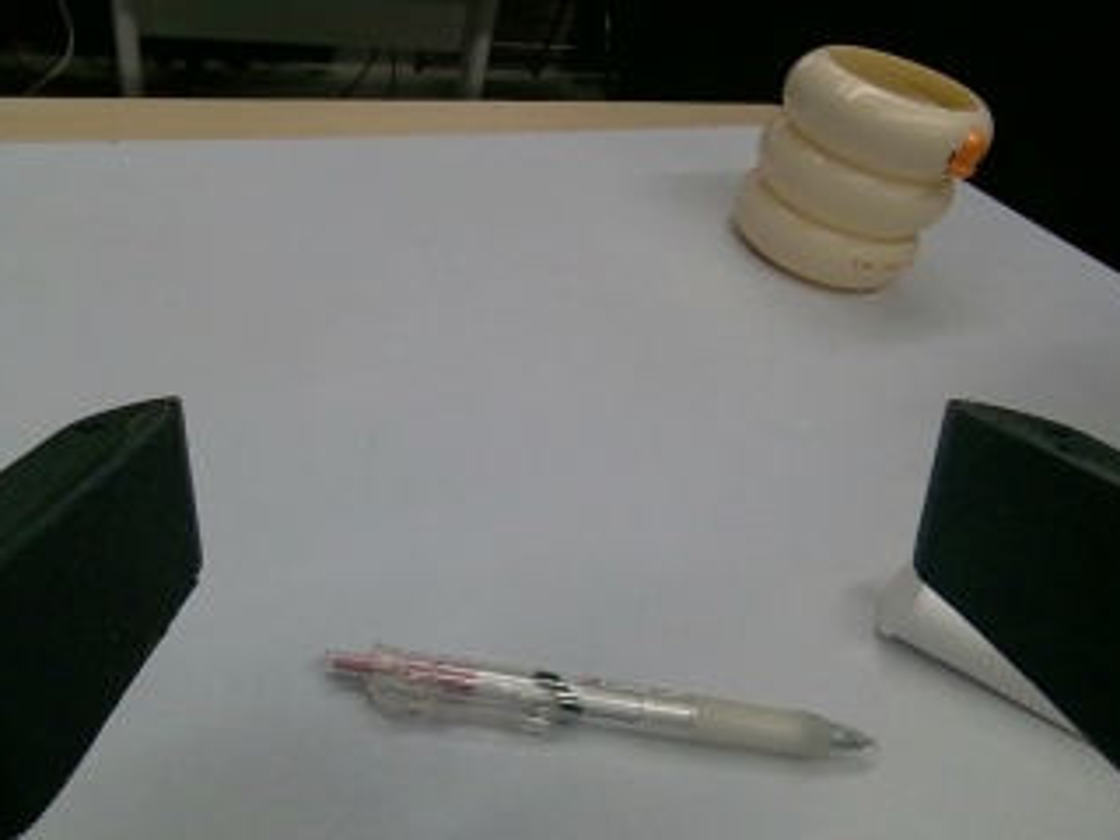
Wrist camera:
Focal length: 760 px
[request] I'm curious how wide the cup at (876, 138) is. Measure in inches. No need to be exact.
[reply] 4 in
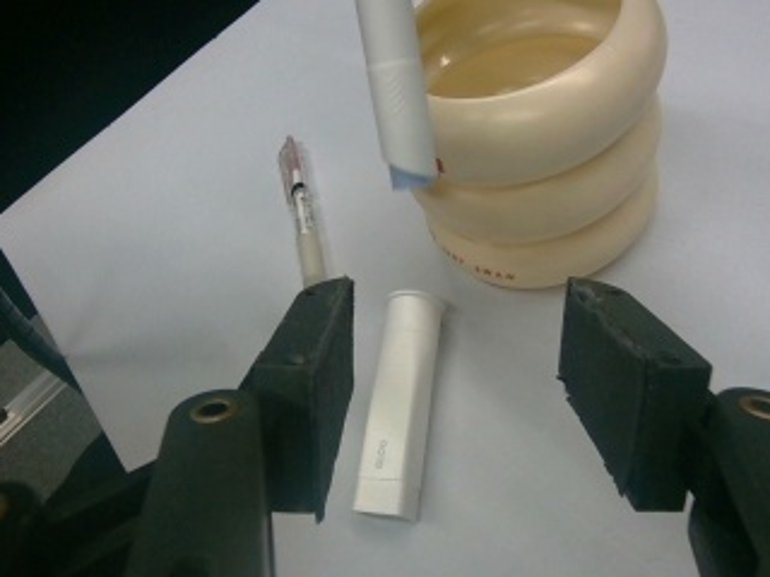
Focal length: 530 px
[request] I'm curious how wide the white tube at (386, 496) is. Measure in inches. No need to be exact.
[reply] 1 in
